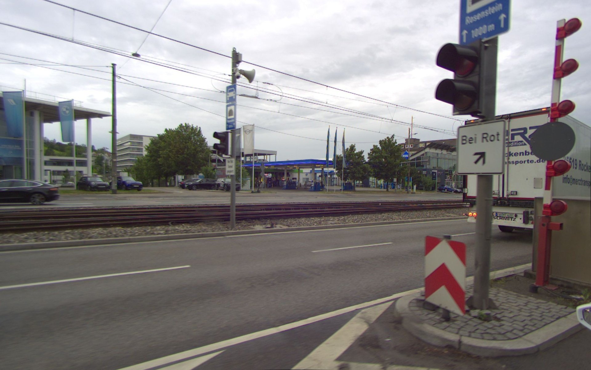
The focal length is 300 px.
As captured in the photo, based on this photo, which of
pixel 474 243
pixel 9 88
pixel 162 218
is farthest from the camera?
pixel 9 88

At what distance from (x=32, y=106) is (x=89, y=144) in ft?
20.8

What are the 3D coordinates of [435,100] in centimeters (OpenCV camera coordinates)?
(177, -107, 390)

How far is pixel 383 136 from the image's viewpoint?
57.5 meters

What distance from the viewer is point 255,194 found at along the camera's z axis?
109 feet

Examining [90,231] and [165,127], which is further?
[165,127]

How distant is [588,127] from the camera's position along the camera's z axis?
11.7 m

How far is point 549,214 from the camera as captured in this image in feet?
15.9

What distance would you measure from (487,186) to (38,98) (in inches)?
1611

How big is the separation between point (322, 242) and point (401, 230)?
4.47 m

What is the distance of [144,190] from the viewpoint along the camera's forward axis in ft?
97.7

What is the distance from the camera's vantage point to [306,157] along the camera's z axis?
51.9 meters

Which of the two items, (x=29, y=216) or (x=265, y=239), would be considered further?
(x=29, y=216)

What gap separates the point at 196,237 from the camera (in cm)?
893

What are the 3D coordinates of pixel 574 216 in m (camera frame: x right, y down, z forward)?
(4.40, 0.45, 4.82)

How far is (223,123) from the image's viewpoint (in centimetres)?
1063

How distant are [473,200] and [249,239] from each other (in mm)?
7530

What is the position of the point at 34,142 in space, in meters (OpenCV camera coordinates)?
(-28.44, -4.63, 32.73)

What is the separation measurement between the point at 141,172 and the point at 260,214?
246 ft

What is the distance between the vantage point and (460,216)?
1055cm

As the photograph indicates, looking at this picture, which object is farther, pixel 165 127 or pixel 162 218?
pixel 165 127

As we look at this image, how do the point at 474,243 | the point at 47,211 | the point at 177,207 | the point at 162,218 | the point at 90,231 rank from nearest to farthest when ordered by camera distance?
the point at 90,231 → the point at 474,243 → the point at 162,218 → the point at 47,211 → the point at 177,207

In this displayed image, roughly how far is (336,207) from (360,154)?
34.9 m
